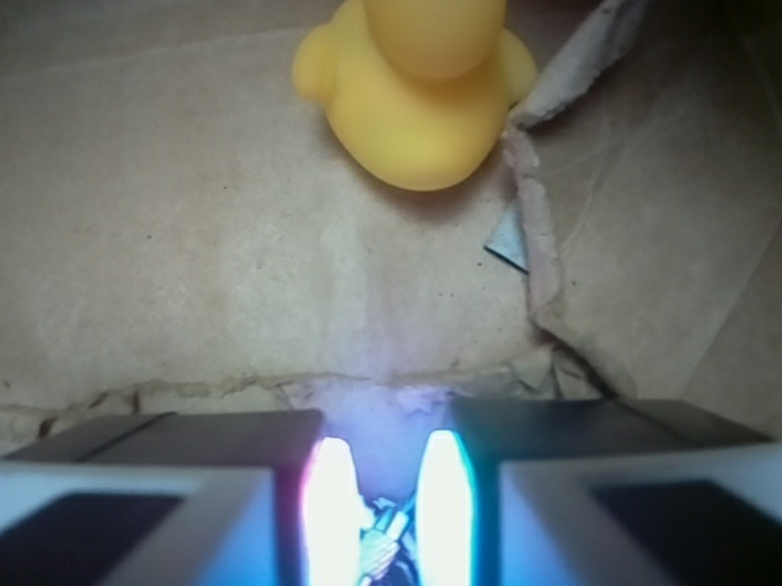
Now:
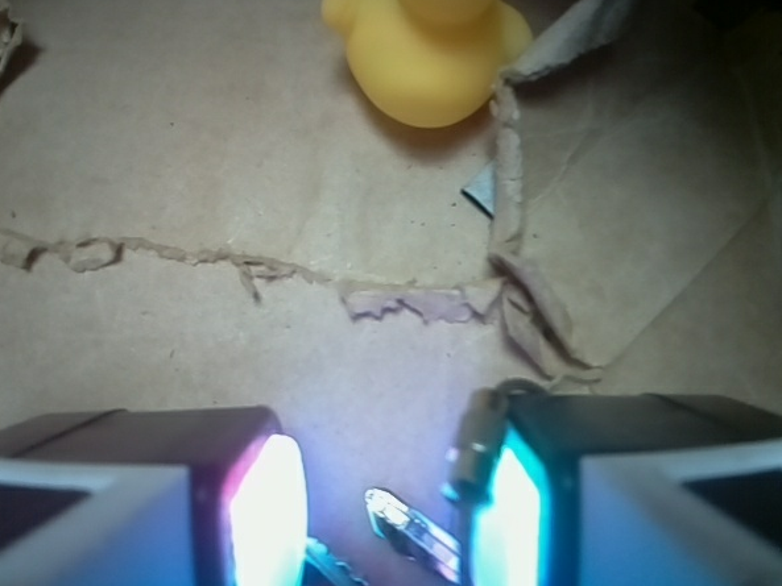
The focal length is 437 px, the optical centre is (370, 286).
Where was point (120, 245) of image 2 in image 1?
[135, 395]
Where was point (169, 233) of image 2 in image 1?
[183, 369]
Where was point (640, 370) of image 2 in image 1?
[703, 402]
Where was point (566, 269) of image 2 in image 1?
[613, 313]
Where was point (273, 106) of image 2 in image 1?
[257, 191]
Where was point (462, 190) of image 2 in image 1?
[485, 246]
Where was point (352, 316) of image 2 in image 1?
[403, 417]
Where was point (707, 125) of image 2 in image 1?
[727, 113]
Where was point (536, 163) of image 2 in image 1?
[561, 202]
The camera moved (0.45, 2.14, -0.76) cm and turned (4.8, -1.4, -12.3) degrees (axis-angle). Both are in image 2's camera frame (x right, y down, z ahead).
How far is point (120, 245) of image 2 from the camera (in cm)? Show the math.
In image 1: (135, 395)
Lens distortion: small
Corrected for the turn = (135, 395) rotated by (-4.8, 1.4, 12.3) degrees = (122, 380)
Shift in y = 380 - 245 = 135 px
Pixels from centre = 380 - 286 = 94 px
Depth = (focal length × move down - pixels from centre × move ahead) / shift = (437 × 2.14 - 94 × (-0.76)) / 135 = (935.18 - (-71.44)) / 135 = 1006.62 / 135 = 7.5 cm
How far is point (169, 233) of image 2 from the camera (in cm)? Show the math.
In image 1: (183, 369)
Lens distortion: small
Corrected for the turn = (183, 369) rotated by (-4.8, 1.4, 12.3) degrees = (175, 365)
Shift in y = 365 - 233 = 132 px
Pixels from centre = 365 - 286 = 79 px
Depth = (focal length × move down - pixels from centre × move ahead) / shift = (437 × 2.14 - 79 × (-0.76)) / 132 = (935.18 - (-60.04)) / 132 = 995.22 / 132 = 7.5 cm
